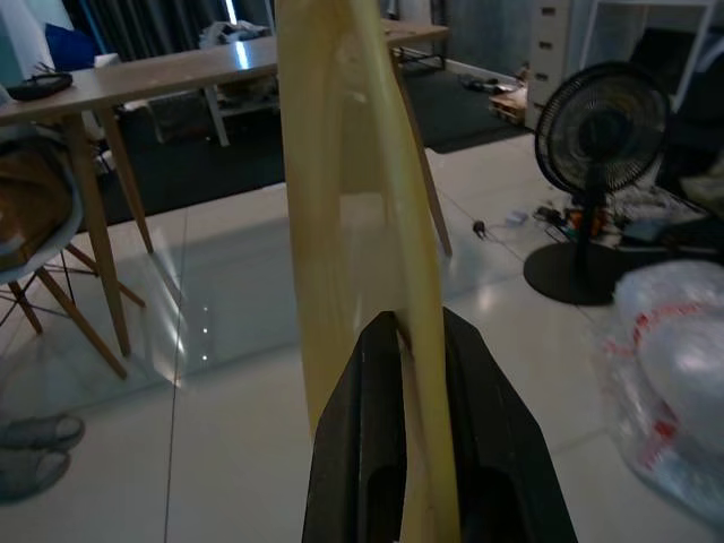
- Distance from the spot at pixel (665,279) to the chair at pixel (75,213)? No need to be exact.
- 1335 mm
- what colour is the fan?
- Black
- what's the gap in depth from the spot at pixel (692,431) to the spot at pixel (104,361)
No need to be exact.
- 519 mm
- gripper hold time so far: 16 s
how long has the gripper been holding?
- It's been holding for 16 s.
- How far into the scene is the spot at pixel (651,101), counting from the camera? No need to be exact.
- 971 mm
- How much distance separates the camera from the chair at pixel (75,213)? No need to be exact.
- 1132 mm
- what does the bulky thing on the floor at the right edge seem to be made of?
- It looks like clear plastic, with some red printing on it.
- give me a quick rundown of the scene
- A black gripper is holding a translucent yellowish strip or sheet over a shiny pale tiled floor. Behind it there's a wooden table with angled legs, with part of a chair on the left and a fan on the right. Clear plastic packaging sits on the floor at the right, and someone's feet or shoes show at the left edge.
